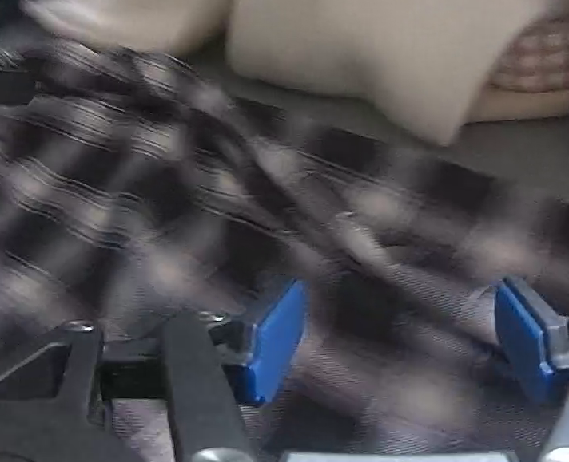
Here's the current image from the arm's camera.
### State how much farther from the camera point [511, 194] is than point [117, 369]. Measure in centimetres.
About 16.3 cm

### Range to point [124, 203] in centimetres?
About 29.6 cm

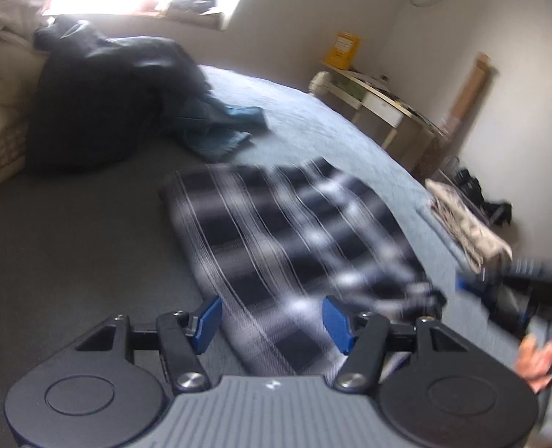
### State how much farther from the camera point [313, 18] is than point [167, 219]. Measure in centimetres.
About 111.6 cm

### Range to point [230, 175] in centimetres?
About 27.6 cm

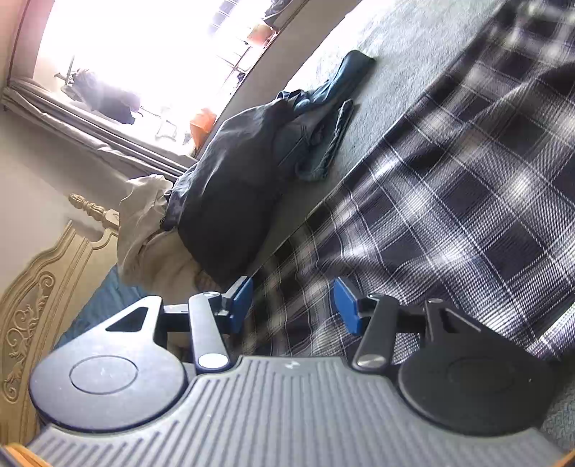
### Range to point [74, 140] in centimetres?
About 145.0 cm

